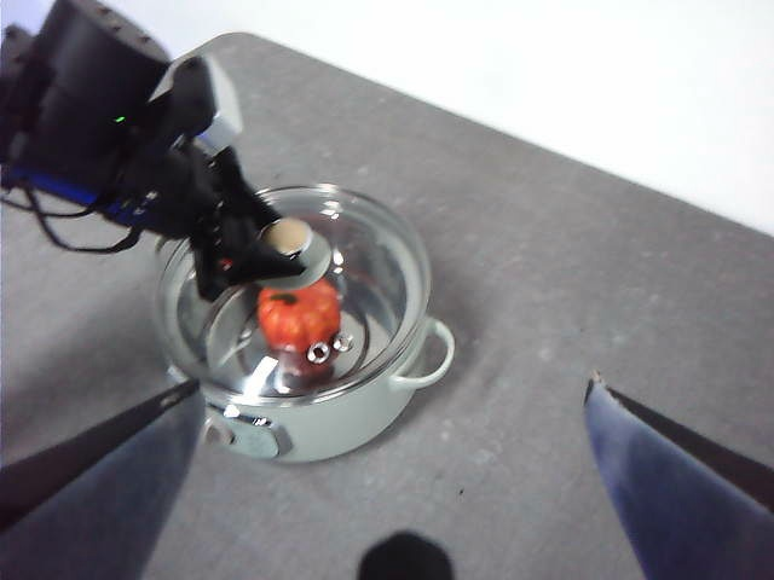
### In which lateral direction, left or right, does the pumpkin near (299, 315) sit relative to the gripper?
left

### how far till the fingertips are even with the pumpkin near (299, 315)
34.8 centimeters

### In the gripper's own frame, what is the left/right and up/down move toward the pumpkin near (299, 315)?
9.0 centimeters to the left; 13.5 centimeters down

